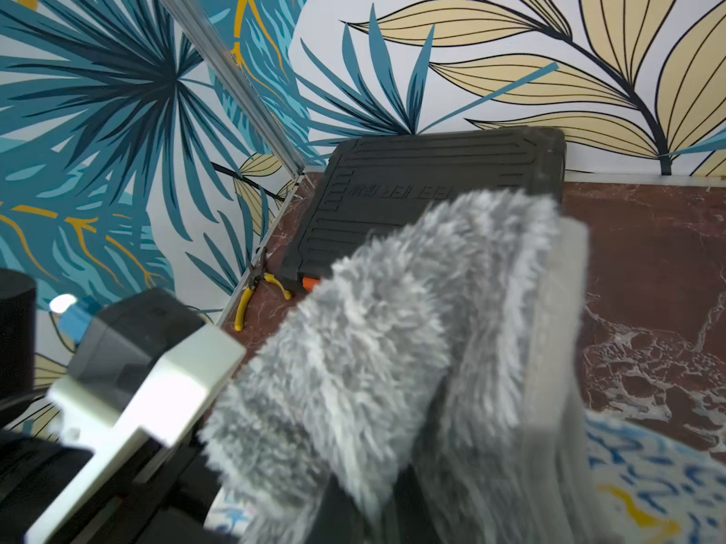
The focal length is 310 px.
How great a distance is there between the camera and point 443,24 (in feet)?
1.219

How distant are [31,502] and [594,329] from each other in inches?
17.97

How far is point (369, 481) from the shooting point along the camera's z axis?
0.213ft

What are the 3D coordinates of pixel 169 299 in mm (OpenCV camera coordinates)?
(-77, 10, 123)

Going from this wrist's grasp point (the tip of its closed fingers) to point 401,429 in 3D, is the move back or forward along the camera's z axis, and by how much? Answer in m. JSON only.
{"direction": "back", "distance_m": 0.027}

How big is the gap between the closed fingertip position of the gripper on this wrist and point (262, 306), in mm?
492

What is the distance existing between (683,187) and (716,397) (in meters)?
0.241

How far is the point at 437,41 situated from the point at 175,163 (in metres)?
0.452

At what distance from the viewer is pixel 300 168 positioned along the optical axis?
73.2cm

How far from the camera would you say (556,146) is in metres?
0.382

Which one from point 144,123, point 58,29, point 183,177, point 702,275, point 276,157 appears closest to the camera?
point 702,275

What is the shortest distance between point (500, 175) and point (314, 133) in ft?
1.301

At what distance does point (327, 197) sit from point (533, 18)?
33.6 cm

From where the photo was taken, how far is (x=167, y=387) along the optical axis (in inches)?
4.10

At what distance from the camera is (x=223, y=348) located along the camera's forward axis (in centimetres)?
12.2

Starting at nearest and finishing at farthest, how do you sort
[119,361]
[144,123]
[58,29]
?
[119,361]
[58,29]
[144,123]

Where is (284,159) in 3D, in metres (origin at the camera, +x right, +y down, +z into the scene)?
(-0.180, -0.242, 0.705)

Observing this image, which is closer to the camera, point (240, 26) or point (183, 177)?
point (240, 26)

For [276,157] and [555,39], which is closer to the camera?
[555,39]

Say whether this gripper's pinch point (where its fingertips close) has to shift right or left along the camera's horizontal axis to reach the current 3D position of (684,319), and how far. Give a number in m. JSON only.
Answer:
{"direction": "right", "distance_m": 0.339}

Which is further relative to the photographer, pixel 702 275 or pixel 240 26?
pixel 240 26

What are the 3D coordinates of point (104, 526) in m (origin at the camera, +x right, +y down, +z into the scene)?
(-0.100, 0.092, 0.122)

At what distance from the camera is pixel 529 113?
1.365 ft

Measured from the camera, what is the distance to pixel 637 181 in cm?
40.5

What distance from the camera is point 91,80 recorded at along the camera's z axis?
1.378 ft

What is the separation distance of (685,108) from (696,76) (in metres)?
0.035

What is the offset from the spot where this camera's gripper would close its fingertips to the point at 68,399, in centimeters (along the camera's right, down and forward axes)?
(-10.2, -0.9, 1.1)
